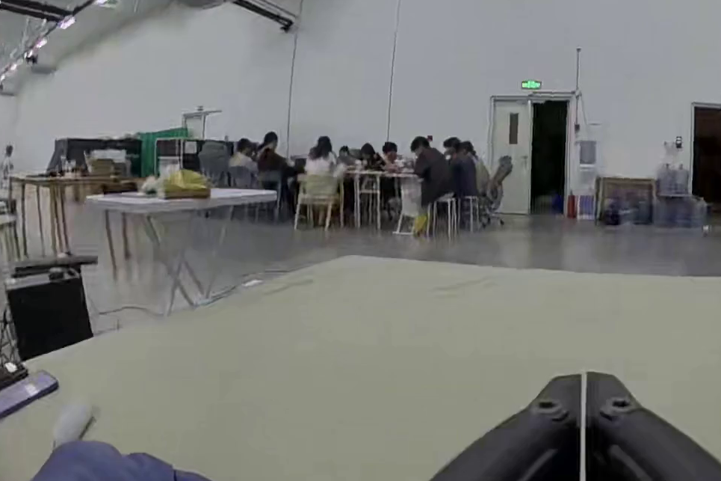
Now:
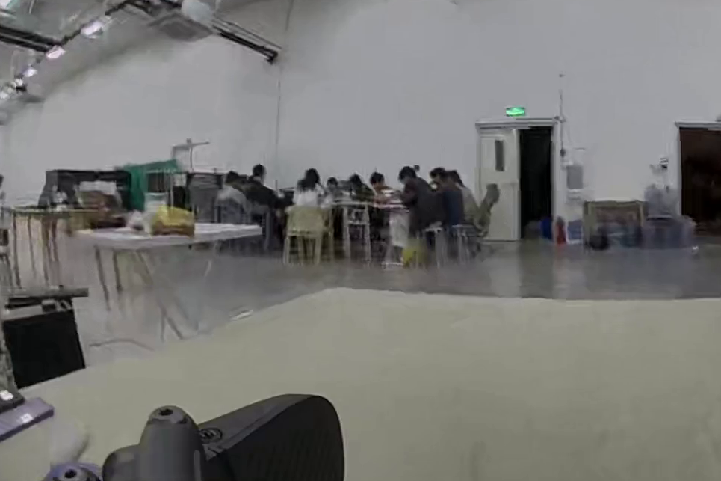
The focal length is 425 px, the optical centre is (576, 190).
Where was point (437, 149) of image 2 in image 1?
[450, 120]
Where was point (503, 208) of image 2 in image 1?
[515, 181]
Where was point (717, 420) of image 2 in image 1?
out of view
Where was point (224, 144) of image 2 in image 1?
[236, 113]
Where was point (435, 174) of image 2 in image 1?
[449, 145]
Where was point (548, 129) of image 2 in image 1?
[563, 104]
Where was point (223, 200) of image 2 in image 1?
[235, 167]
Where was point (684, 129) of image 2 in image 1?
[700, 109]
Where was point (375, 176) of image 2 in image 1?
[387, 146]
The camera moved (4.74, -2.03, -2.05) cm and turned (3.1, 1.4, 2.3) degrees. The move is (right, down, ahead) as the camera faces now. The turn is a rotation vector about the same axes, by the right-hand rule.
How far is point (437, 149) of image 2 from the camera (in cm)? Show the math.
Same point in image 1: (450, 120)
Lens distortion: small
Corrected for the turn = (450, 120) rotated by (-3.1, -1.4, -2.3) degrees = (437, 148)
Parallax in y = 148 - 149 = -1 px, too small to triangulate
Depth by eye ≈ 730.4 cm
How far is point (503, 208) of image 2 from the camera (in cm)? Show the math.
Same point in image 1: (515, 181)
Lens distortion: small
Corrected for the turn = (515, 181) rotated by (-3.1, -1.4, -2.3) degrees = (504, 207)
Parallax in x = 504 - 503 = 1 px, too small to triangulate
Depth by eye ≈ 741.0 cm
